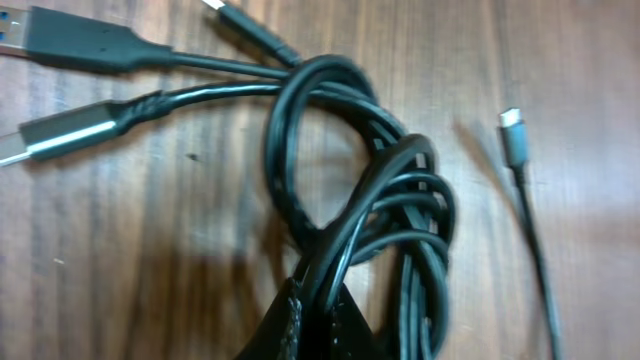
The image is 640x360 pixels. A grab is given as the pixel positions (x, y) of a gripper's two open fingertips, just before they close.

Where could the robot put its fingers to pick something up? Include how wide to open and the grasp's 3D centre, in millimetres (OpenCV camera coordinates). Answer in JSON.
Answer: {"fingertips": [[486, 178], [532, 137]], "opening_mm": 45, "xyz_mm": [101, -12, 173]}

